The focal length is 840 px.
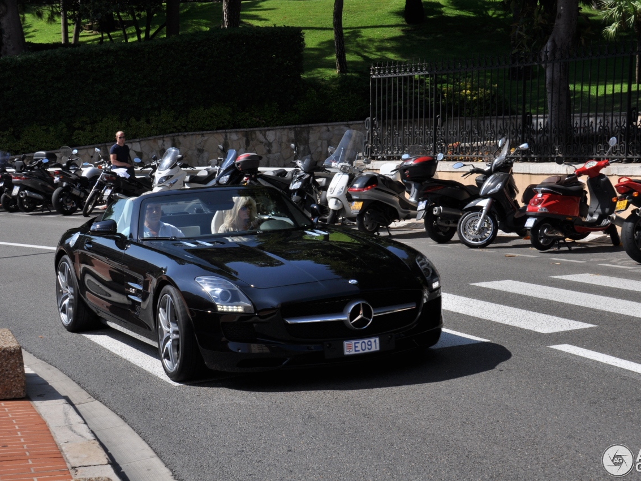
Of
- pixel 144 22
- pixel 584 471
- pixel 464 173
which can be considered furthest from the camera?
pixel 144 22

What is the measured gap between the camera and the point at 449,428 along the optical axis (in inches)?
192

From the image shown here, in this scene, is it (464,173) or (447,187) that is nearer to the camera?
(447,187)

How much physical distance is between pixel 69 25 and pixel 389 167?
4030cm

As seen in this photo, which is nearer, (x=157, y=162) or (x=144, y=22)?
(x=157, y=162)

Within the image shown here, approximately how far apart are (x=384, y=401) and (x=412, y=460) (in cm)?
103

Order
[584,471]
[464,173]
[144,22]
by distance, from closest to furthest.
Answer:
[584,471]
[464,173]
[144,22]

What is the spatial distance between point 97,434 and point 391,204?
9856 mm

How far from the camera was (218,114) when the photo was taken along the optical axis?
1221 inches

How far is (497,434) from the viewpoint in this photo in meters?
4.72

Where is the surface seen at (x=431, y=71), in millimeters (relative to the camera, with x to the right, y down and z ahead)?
(2332, -3563, 17759)

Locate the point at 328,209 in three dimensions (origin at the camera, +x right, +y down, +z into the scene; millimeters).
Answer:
(157, -572, 15664)

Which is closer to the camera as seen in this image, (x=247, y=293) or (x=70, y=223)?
(x=247, y=293)

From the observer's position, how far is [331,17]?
50.1 m

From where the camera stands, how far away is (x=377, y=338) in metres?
5.76

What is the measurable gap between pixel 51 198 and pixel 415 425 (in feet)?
61.5

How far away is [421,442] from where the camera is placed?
183 inches

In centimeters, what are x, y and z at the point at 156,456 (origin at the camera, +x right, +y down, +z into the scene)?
(-92, 121, 473)

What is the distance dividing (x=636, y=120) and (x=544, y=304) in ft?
24.1

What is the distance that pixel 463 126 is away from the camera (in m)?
17.6

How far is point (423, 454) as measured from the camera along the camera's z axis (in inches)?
177

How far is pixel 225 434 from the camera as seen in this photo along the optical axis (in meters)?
4.96

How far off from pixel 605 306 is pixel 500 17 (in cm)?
4367
